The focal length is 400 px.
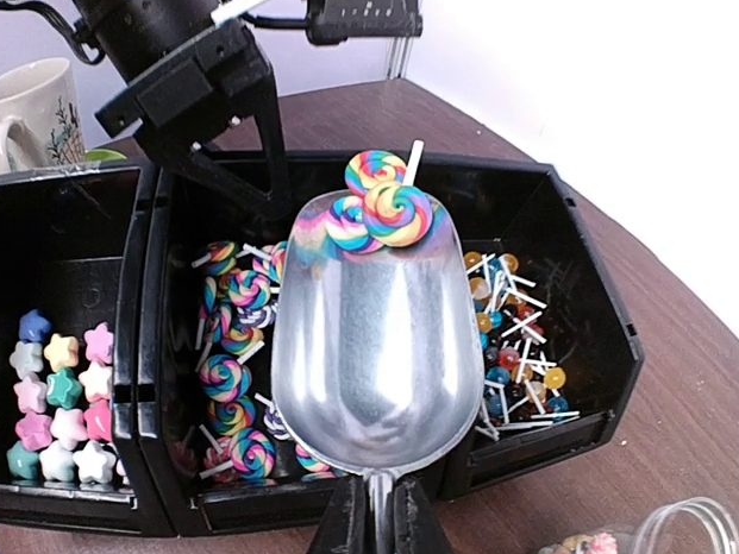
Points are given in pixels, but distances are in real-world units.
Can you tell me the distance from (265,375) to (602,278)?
199 millimetres

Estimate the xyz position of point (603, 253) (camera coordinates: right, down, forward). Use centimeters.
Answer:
(27.6, -2.7, 42.1)

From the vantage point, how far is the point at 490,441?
18.6cm

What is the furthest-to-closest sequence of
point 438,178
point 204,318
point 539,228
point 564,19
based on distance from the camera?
point 564,19, point 539,228, point 438,178, point 204,318

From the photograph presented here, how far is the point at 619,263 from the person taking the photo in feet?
1.362

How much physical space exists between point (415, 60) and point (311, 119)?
0.995ft

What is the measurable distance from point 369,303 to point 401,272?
1.5cm

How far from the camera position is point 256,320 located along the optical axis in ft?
0.705

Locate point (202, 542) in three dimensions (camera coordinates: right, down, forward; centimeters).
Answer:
(-9.4, 15.0, 18.0)

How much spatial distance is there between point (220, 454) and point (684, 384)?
1.346ft

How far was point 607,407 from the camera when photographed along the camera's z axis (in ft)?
0.646

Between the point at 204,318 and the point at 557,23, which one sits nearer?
the point at 204,318

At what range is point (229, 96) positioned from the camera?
143mm

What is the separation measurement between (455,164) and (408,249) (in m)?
0.108

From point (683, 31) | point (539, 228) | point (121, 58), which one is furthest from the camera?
point (683, 31)

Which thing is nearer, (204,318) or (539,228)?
(204,318)

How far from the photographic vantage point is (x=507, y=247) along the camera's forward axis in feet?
0.938

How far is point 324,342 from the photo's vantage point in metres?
0.116

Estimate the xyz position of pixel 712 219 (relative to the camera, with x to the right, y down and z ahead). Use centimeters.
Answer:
(43.7, -7.4, 38.2)

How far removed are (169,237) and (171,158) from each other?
0.115ft

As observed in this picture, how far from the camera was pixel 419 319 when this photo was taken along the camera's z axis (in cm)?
12.3

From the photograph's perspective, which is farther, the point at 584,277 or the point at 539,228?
the point at 539,228

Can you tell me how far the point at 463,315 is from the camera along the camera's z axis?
0.118m
